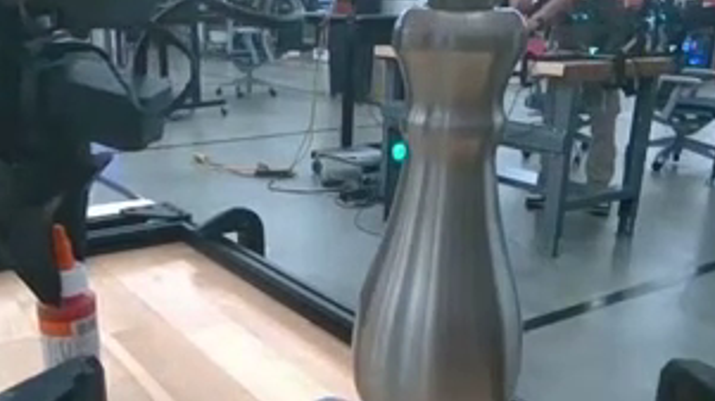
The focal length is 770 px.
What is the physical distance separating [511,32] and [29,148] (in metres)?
0.276

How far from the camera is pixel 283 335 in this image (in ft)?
1.959

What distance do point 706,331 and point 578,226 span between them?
1218 millimetres

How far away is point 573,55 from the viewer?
349.2 cm

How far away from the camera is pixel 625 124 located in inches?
167.59

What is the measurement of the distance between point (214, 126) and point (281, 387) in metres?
4.526

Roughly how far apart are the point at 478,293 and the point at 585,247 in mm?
3451

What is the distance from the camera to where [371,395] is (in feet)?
0.903

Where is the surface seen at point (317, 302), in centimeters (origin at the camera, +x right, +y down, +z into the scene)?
(-3.4, 8.4, 62.5)

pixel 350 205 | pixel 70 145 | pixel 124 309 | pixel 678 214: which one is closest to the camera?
pixel 70 145

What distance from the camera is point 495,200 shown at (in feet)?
0.850

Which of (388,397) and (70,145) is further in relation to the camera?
(70,145)

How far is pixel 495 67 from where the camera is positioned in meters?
0.235

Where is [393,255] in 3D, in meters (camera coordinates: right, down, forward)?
(0.012, 0.019, 0.264)

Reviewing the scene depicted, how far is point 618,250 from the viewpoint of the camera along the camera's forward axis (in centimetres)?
353.7

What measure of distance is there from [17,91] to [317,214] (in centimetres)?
315.8

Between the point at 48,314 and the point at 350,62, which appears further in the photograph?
the point at 350,62

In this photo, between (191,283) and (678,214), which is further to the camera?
(678,214)

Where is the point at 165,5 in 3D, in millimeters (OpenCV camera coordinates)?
(-95, -95, 384)

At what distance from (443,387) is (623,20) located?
11.806ft

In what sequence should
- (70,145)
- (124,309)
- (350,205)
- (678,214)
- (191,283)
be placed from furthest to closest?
1. (678,214)
2. (350,205)
3. (191,283)
4. (124,309)
5. (70,145)

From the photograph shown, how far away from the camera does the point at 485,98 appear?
0.239 meters

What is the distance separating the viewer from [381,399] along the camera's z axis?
27.2cm
